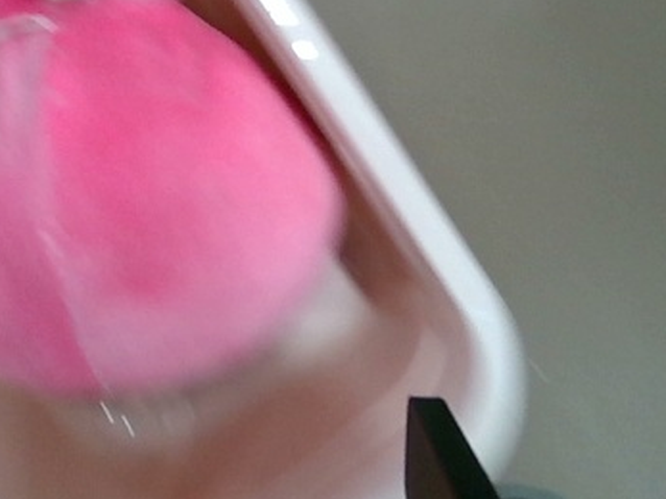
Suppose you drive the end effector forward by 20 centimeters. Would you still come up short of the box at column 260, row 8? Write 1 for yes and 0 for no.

0

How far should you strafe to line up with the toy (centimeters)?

3.2 centimeters to the left

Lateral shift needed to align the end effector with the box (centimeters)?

1.7 centimeters to the right

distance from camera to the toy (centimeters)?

about 23.6 centimeters

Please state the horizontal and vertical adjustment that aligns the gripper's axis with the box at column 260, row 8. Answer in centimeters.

1.7 centimeters to the right / 9.5 centimeters up

